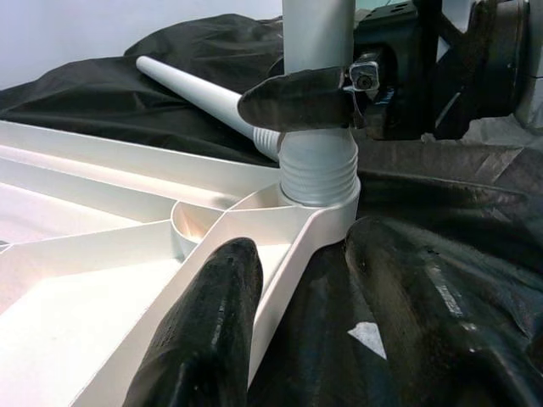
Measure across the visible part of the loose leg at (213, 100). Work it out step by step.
Actual size: about 2.9 cm
Opposite edges: (206, 111), (222, 87)
Size in pixels = sqrt((222 - 206)^2 + (111 - 87)^2) = 29 px
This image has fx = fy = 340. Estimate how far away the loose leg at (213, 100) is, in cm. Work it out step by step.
Depth = focal length * actual size / size in pixels = 340 * 2.9 / 29 = 34.0 cm
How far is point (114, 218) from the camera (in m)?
0.247
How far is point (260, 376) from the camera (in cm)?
15.6
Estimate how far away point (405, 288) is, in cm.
6.8
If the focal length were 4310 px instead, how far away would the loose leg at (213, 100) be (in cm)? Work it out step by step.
Depth = focal length * actual size / size in pixels = 4310 * 2.9 / 29 = 431.0 cm
